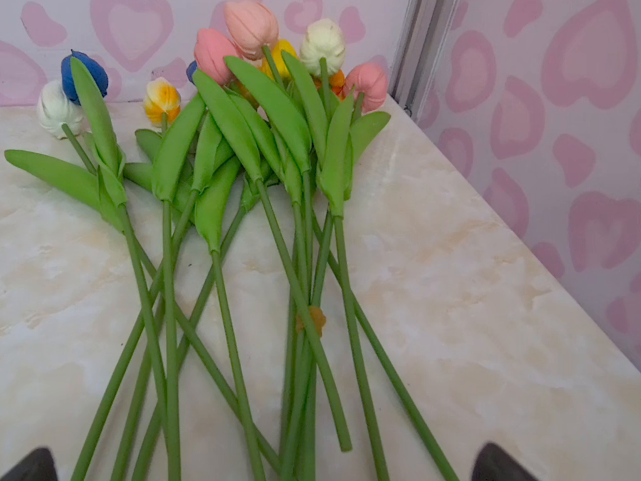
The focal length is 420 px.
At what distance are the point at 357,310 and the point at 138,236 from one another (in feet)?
0.471

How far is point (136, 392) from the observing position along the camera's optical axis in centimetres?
18.7

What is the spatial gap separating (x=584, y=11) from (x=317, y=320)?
0.294 meters

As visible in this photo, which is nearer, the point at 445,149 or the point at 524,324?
the point at 524,324

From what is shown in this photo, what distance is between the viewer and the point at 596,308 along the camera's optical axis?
346 millimetres

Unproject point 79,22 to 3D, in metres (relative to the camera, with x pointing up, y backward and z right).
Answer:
(0.186, -0.351, -0.220)

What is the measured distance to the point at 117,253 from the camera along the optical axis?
0.245 m

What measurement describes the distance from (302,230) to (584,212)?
0.752 feet

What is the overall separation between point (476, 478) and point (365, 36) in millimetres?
442

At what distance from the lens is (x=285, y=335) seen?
0.229 metres

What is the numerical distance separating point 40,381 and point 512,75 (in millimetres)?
413

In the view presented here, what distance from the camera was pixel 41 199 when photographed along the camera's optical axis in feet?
0.873

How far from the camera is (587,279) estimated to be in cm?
35.0

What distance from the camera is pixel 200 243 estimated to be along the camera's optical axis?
26.3 cm

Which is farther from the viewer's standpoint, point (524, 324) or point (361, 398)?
point (524, 324)

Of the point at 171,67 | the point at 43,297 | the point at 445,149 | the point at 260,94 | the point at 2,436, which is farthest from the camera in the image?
the point at 445,149

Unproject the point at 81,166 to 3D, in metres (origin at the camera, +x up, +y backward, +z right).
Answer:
(0.053, -0.297, -0.184)

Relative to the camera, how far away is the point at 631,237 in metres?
0.319

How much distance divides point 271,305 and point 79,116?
0.219 meters

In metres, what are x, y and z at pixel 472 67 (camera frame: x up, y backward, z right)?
(0.158, -0.431, 0.144)

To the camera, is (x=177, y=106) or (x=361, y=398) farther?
(x=177, y=106)

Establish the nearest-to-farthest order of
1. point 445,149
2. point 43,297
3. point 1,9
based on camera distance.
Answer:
point 43,297, point 1,9, point 445,149

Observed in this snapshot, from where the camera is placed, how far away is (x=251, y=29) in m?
0.303
